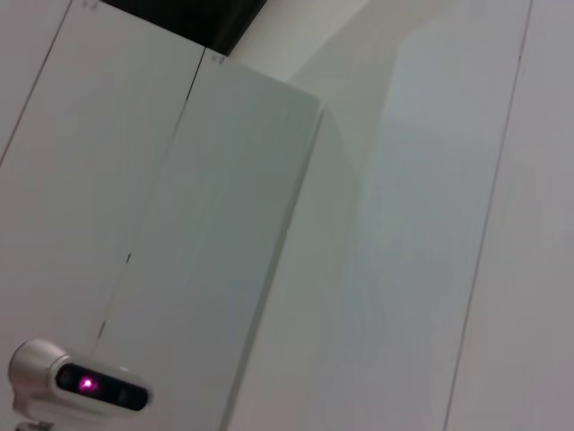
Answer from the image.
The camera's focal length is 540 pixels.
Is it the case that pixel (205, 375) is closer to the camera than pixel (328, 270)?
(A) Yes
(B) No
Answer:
(B) No
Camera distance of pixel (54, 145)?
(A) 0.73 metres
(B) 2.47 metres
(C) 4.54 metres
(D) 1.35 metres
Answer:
(D) 1.35 metres
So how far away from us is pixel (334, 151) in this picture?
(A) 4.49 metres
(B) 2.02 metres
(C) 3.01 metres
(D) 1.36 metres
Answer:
(D) 1.36 metres
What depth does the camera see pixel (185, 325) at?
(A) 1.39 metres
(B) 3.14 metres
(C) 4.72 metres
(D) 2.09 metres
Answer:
(A) 1.39 metres
